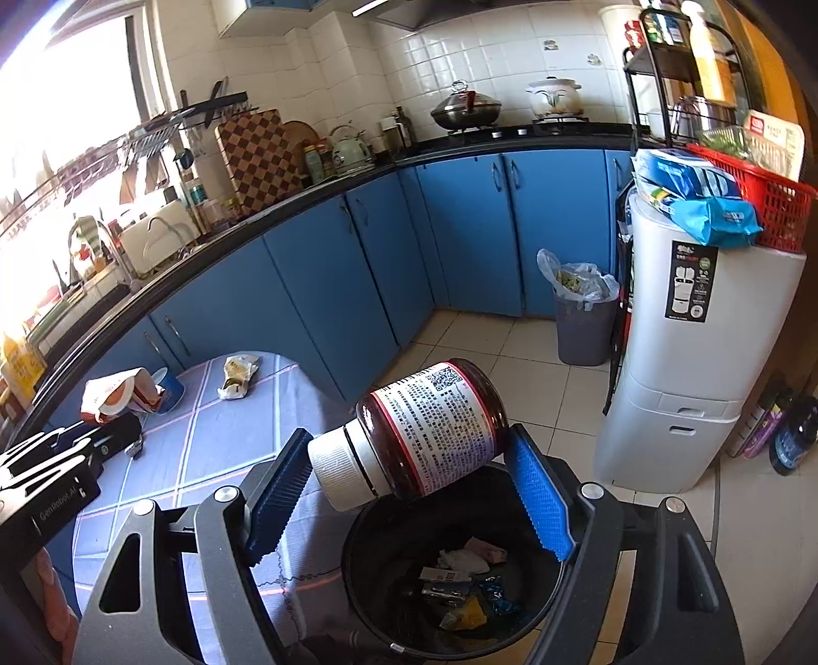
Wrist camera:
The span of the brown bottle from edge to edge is 0.04 m.
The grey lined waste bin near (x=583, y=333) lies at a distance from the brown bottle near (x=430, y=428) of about 1.06 m.
